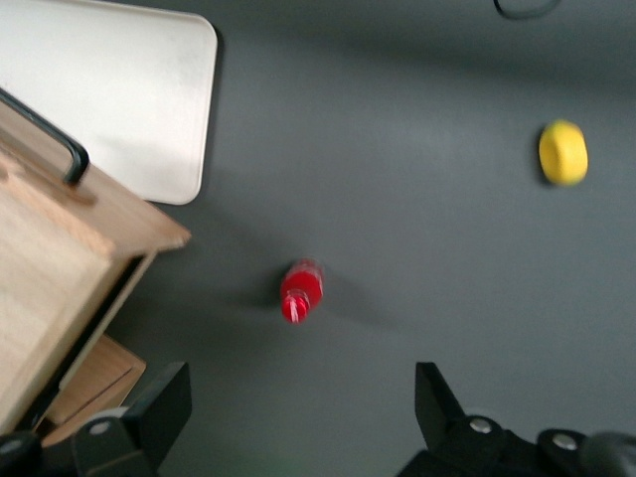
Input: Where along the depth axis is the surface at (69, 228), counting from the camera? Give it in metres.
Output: 0.271
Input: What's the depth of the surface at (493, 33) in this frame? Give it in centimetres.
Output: 54.0
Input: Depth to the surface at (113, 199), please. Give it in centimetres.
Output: 35.6
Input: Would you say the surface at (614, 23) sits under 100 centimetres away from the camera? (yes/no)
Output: yes
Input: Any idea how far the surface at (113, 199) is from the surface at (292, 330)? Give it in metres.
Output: 0.339
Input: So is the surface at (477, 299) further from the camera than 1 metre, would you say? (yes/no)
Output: no
